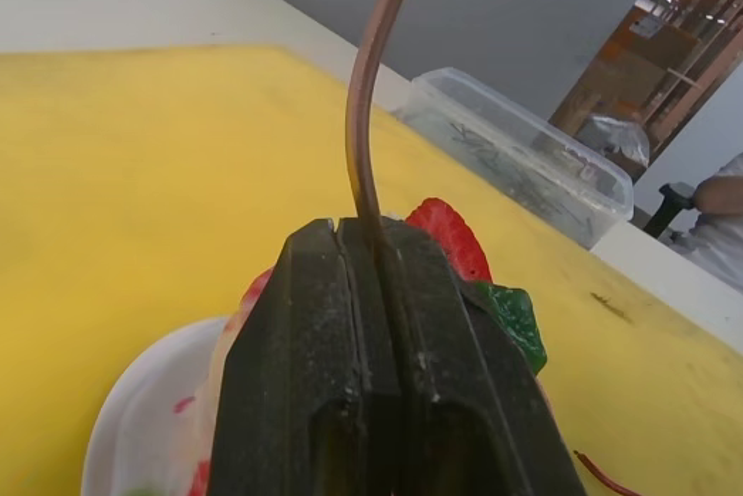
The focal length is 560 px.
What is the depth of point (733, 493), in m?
0.260
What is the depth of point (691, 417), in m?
0.302
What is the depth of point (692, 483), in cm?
25.1
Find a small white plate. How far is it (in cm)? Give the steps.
Position in the image: (129, 437)
Opposite edges: (105, 400), (170, 433)
Span in the image = sqrt((170 - 105)^2 + (433 - 400)^2) = 73 px
Physical span: about 1.9 cm
Distance = focal length * physical span / span in the image = 560 * 1.9 / 73 = 14.6 cm
